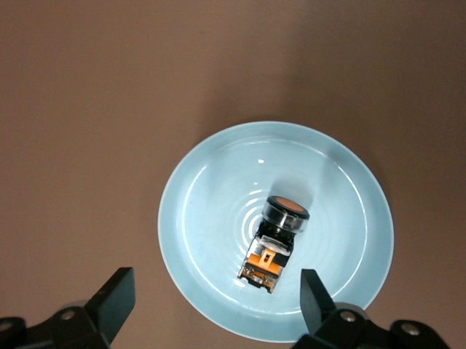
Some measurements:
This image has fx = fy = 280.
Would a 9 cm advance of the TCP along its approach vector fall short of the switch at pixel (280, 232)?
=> no
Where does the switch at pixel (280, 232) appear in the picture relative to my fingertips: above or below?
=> above
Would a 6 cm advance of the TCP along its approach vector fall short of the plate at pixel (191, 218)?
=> yes
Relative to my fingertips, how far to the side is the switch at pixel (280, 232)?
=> 4.4 cm to the right
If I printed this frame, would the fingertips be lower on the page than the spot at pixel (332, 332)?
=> no
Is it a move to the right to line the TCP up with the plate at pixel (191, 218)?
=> no
